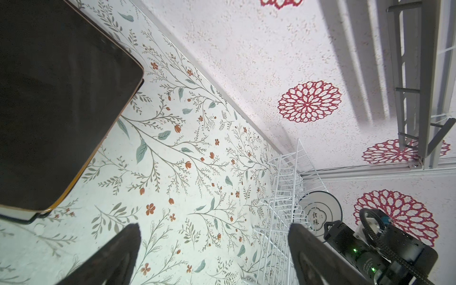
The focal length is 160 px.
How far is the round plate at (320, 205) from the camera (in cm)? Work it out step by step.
True span ≈ 12.5 cm
Edges: (310, 223), (335, 198)
Span in pixels = √((335 - 310)² + (223 - 198)²) = 35 px
Distance from the camera = focal length × true span / span in pixels = 160 × 12.5 / 35 = 57.1 cm
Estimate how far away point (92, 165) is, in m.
0.224
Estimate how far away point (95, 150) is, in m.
0.183
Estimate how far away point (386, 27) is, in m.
0.312
